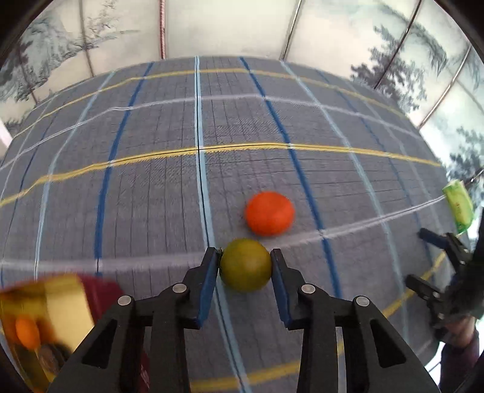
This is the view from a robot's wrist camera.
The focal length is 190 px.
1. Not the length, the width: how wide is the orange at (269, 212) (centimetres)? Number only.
3.9
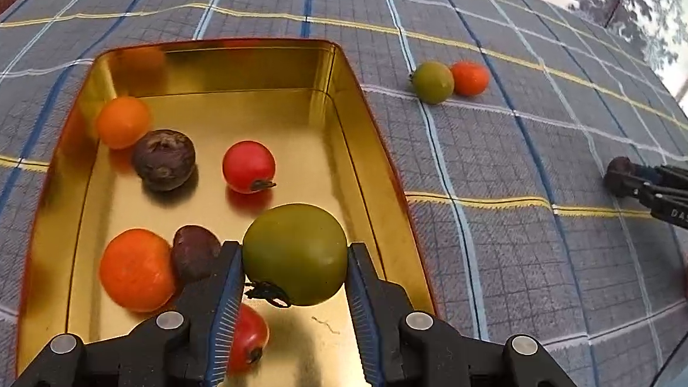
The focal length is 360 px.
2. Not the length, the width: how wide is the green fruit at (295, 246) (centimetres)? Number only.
3.3
